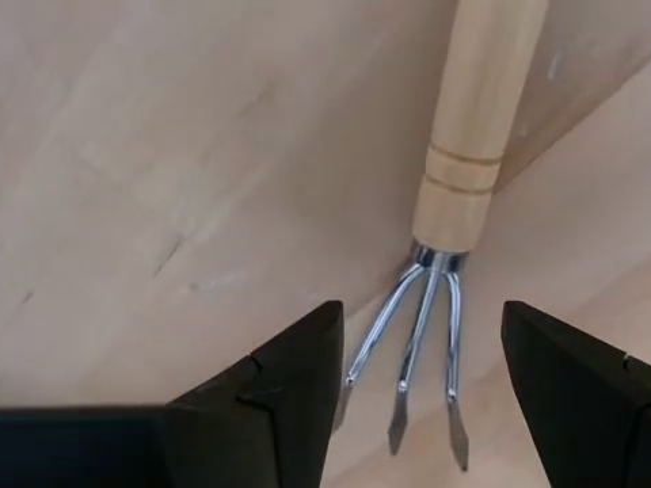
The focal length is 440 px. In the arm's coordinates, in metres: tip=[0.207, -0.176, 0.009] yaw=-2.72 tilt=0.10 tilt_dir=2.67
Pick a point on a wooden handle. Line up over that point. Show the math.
Wooden handle: pixel (498, 25)
Where the gripper would land: (413, 271)
Offset right in the image ~ 0.016 m
Offset up in the image ~ 0.067 m
Image right, in the arm's axes = (cos(yaw), sin(yaw)) = (cos(-2.72), sin(-2.72)) = (-0.912, -0.409)
Image up, in the arm's axes = (-sin(yaw), cos(yaw)) = (0.409, -0.912)
Move = offset right * image right + offset up * image up = 0.016 * (-0.912, -0.409) + 0.067 * (0.409, -0.912) = (0.013, -0.068) m
Target = tip + move = (0.207, -0.176) + (0.013, -0.068) = (0.220, -0.244) m
Distance to move = sqrt(0.013**2 + (-0.068)**2) = 0.069 m
Lined up before the move (within 0.02 m)? 0.069 >= 0.02, so no
